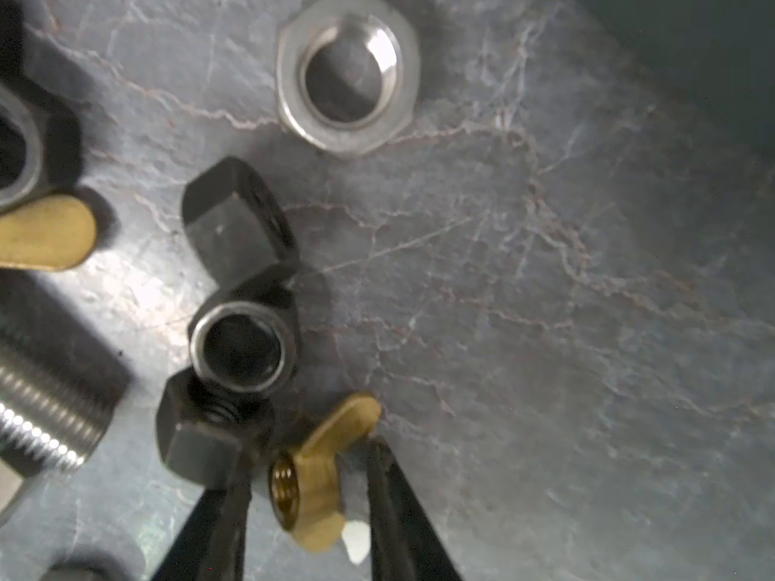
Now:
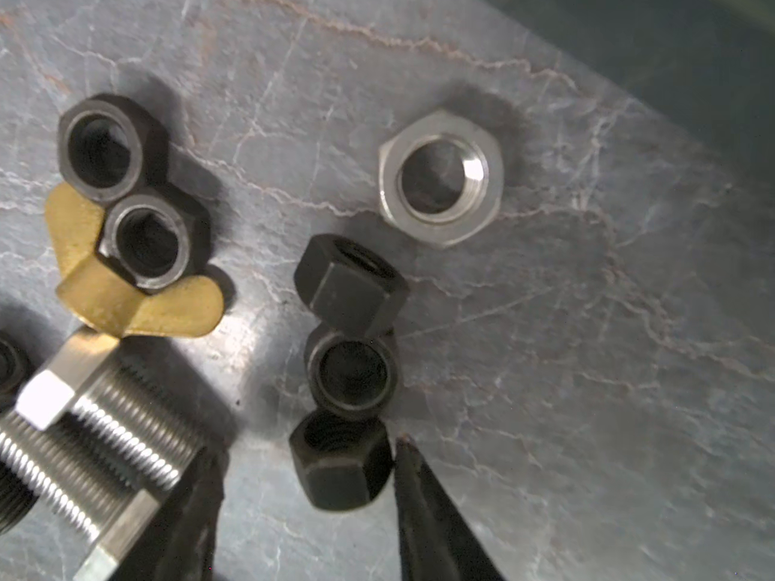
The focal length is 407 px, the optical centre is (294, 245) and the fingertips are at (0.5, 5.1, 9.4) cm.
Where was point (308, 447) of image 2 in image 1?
[189, 399]
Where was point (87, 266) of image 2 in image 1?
out of view
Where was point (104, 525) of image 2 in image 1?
out of view
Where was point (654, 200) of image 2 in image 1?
[578, 121]
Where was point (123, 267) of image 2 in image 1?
out of view
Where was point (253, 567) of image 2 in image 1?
[143, 541]
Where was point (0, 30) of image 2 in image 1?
out of view
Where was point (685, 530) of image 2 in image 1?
[589, 472]
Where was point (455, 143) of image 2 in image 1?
[366, 28]
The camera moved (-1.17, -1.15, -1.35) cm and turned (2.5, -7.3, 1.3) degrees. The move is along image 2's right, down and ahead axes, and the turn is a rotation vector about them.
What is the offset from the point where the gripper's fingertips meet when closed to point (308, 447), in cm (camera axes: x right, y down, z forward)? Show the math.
Same point in image 1: (189, 399)
Lens distortion: small
With the camera's turn undone = (189, 399) rotated by (-2.5, 7.3, -1.3) degrees = (245, 417)
Parallax in x = 245 - 308 = -63 px
Pixels from centre = 245 - 294 = -49 px
Depth = (focal length * move right - pixels from centre * move ahead) / parallax = (407 * (-1.17) - (-49) * (-1.35)) / (-63) = (-476.19 - 66.15) / (-63) = -542.34 / (-63) = 8.6 cm
Right of the camera ≈ 0.3 cm
Down from the camera ≈ 4.0 cm
Offset = (right, down, depth) - fingertips = (0.3, 4.0, 8.6) - (0.5, 5.1, 9.4) = (-0.2, -1.1, -0.8) cm
Is that point where the fingertips would close? maybe
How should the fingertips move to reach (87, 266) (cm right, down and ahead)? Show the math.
Same point in image 1: out of view, so can't triangulate
Depth by eye ≈ 9.2 cm
Right of the camera = (x - centre x) * depth / focal length = (87 - 294) * 9.2 / 407 = -4.7 cm
Down from the camera = (y - centre y) * depth / focal length = (266 - 245) * 9.2 / 407 = 0.5 cm
Offset = (right, down, depth) - fingertips = (-4.7, 0.5, 9.2) - (0.5, 5.1, 9.4) = (-5.2, -4.6, -0.2) cm
Is that point where the fingertips would close? no
